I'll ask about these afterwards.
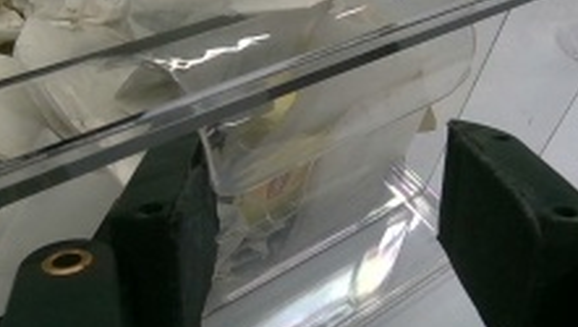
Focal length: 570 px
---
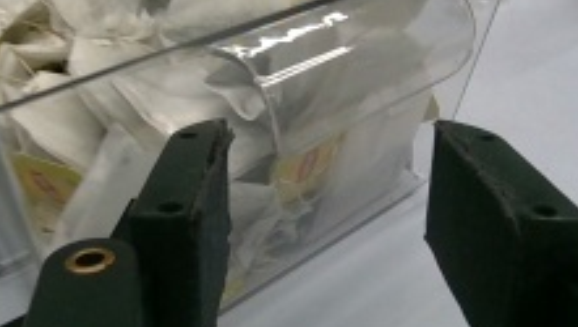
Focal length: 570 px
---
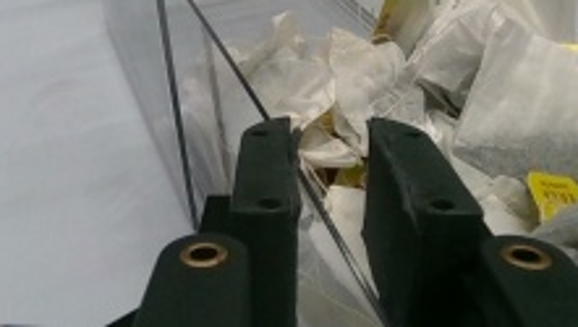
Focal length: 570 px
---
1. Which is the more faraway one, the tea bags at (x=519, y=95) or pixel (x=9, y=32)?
pixel (x=9, y=32)
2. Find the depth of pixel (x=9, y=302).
205 mm
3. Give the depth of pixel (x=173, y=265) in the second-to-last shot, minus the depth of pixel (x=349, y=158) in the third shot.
-103 mm
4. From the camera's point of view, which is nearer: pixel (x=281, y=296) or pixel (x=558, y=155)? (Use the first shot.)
pixel (x=281, y=296)
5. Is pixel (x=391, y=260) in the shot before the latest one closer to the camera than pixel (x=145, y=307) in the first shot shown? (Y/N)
N
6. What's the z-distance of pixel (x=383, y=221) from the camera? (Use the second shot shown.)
216 mm
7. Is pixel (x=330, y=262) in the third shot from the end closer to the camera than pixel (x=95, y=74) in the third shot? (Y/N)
Y
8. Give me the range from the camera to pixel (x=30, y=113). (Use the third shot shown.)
286 mm
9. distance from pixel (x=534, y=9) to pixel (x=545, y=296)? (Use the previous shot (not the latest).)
327 mm
